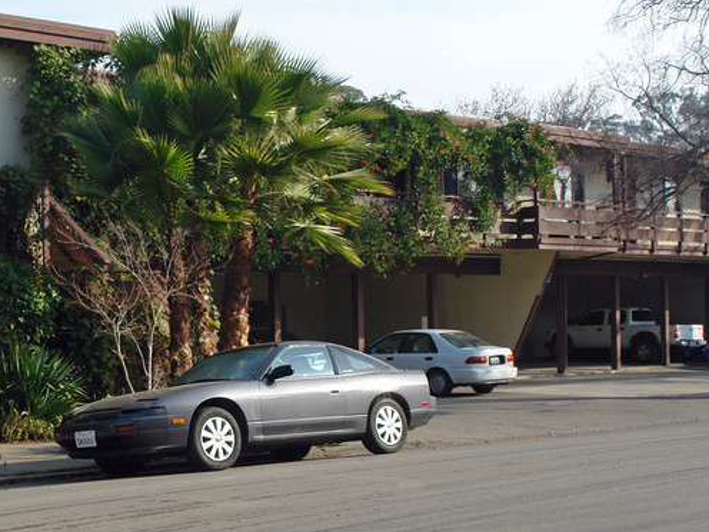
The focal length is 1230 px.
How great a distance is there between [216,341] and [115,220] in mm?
2456

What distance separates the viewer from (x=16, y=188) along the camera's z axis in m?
18.3

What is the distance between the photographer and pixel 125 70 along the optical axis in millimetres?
17936

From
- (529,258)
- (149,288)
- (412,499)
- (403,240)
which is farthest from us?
(529,258)

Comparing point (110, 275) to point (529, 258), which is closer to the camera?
point (110, 275)

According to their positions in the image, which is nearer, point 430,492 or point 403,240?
point 430,492

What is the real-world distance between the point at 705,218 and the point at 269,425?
24.3 m

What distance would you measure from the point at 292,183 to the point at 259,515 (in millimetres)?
8554

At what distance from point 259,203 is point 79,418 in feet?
18.3

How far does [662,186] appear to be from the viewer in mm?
28693

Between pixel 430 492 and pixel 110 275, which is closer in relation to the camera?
pixel 430 492

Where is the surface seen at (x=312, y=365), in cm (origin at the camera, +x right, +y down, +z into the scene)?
(-50, 115, 1434)

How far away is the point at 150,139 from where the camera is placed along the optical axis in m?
16.5

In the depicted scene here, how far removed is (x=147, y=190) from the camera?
16.8 m

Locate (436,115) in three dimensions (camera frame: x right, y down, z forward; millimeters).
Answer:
(1703, -3191, 26348)

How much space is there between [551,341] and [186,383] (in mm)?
26241

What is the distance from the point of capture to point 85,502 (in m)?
10.6

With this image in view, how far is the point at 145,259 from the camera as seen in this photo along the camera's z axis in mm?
16839

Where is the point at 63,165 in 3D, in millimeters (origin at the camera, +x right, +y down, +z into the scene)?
(-4545, -1577, 18878)

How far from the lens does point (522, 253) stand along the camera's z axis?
30.8m

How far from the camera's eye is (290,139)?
17655 mm

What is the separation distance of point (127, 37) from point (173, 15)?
0.76m

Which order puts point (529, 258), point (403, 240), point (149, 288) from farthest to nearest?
point (529, 258) > point (403, 240) > point (149, 288)
